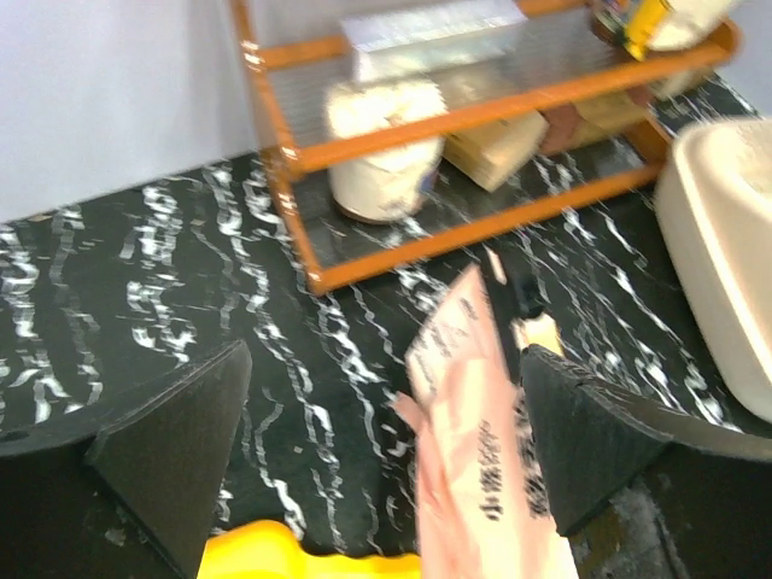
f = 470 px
right or left: where does the scoop seen at [290, 560] have to go to get to the bag seen at [477, 481]? Return JSON. Answer: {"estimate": "right"}
Can you say whether the shelf rack seen at [506, 109] must move left to come in line with the gripper, which is not moving? Return JSON. Answer: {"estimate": true}
Suppose the gripper extends 50 mm forward. Do the fingertips end up beyond the point level with the bag seen at [477, 481]? Return JSON. Answer: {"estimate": true}
